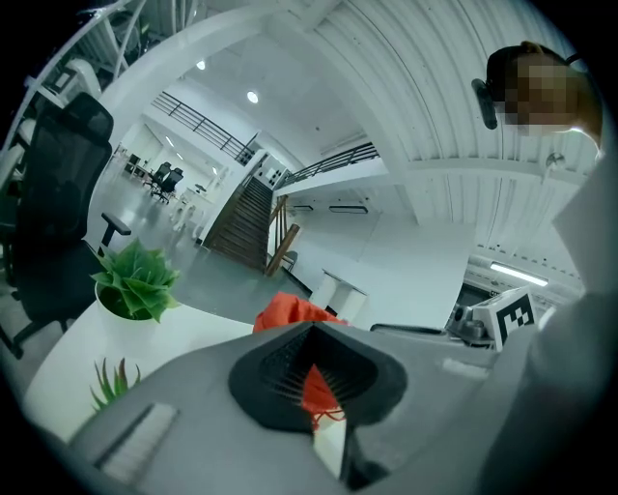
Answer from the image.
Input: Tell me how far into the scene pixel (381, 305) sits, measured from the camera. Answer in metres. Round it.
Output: 2.24
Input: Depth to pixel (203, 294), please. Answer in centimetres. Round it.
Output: 124
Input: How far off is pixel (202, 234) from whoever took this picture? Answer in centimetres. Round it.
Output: 209
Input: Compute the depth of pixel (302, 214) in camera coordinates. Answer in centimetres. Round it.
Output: 506
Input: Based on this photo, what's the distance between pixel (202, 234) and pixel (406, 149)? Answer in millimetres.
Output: 3238
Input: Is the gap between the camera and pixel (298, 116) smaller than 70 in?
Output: No.
